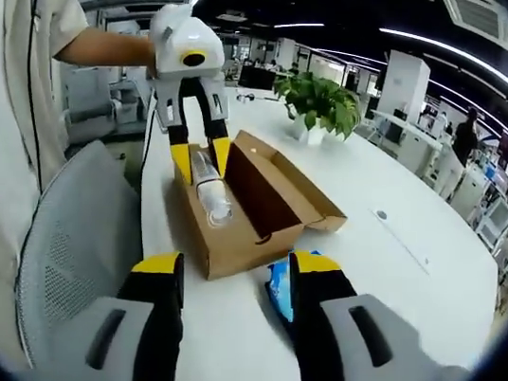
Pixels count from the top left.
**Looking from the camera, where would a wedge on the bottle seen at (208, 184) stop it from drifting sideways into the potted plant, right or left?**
right

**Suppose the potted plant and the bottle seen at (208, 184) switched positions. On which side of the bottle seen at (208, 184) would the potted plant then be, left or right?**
left

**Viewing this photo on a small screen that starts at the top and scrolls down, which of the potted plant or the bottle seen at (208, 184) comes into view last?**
the bottle

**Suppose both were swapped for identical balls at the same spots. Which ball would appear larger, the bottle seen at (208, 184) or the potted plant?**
the bottle

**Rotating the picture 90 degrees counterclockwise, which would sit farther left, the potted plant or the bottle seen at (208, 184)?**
the potted plant

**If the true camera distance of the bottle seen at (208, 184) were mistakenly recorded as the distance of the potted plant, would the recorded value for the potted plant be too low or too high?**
too low

